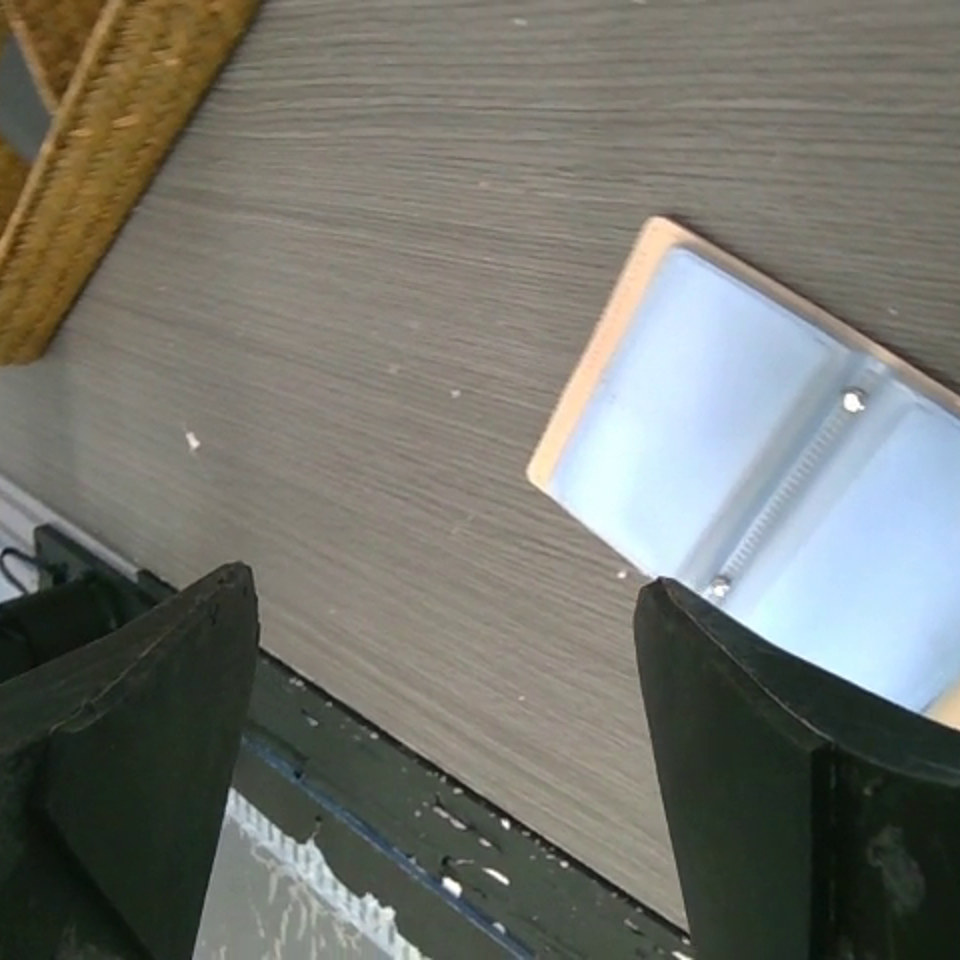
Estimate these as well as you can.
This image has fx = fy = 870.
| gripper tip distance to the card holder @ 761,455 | 138 mm |
